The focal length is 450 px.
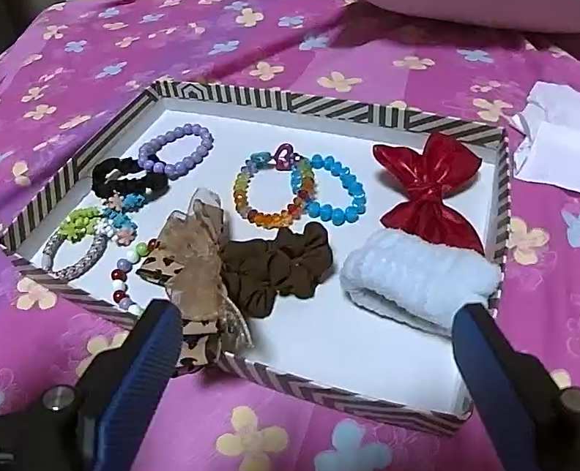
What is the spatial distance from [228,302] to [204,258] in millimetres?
41

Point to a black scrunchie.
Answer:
(121, 178)

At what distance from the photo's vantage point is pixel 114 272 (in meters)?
0.291

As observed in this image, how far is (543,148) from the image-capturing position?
12.79 inches

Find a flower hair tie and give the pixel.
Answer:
(77, 260)

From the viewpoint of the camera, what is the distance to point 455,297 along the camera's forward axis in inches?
8.45

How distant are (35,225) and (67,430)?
296 mm

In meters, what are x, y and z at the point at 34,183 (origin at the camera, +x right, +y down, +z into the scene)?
(-0.245, -0.044, 0.377)

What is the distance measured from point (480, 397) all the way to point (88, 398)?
0.084m

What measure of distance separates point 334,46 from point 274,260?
339mm

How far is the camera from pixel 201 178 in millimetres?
359

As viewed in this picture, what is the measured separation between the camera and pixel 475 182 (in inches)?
12.54

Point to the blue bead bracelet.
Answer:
(330, 194)

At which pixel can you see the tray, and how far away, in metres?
(326, 114), 0.364 metres

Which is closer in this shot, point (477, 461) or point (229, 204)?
point (477, 461)

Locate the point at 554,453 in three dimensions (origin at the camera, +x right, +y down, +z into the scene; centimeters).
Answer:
(4.7, 4.1, 6.4)

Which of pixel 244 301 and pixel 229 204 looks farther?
pixel 229 204

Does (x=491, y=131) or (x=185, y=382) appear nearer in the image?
(x=185, y=382)

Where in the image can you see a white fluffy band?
(418,279)

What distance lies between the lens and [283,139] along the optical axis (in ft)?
1.247

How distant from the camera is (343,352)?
0.812 feet

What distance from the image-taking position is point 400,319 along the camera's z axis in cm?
24.9
